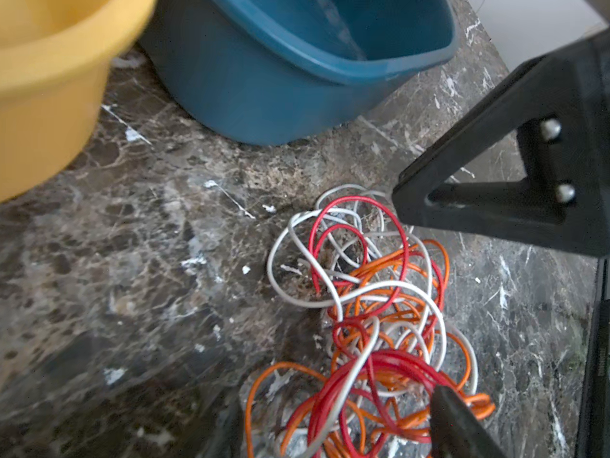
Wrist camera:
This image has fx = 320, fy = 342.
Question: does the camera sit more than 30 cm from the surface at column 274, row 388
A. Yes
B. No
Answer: B.

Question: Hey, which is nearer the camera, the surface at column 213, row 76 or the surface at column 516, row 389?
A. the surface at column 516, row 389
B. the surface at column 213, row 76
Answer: B.

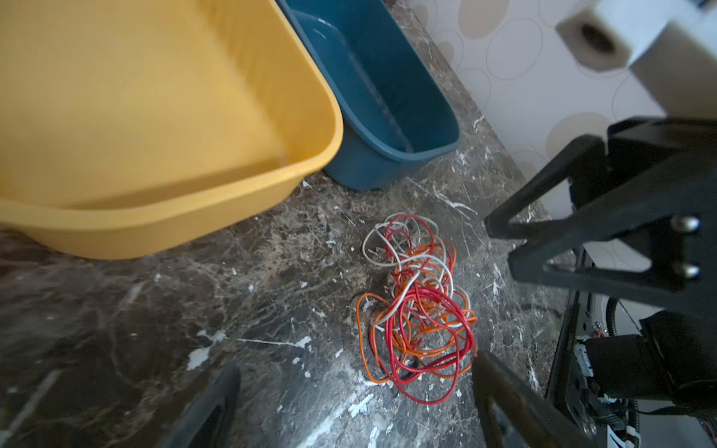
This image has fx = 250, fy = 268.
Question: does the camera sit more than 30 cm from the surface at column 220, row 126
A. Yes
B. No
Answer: B.

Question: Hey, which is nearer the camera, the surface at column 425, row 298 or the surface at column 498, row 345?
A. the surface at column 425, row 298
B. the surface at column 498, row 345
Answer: A.

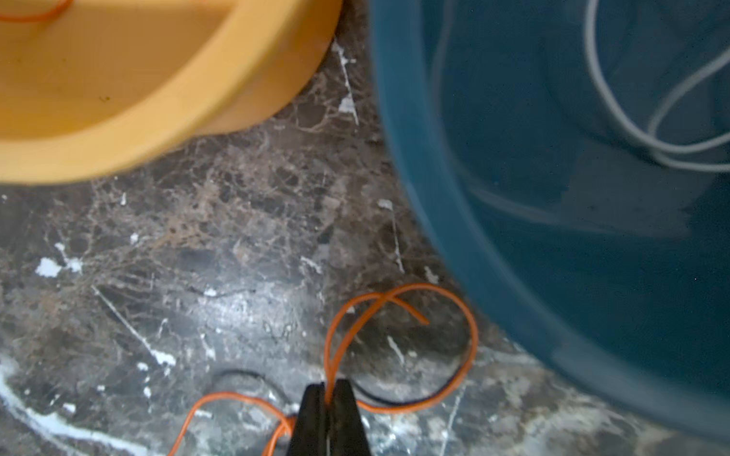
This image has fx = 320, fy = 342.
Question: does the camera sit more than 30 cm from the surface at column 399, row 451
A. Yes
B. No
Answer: B.

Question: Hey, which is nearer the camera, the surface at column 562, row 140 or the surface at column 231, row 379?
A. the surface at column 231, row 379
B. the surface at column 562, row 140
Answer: B.

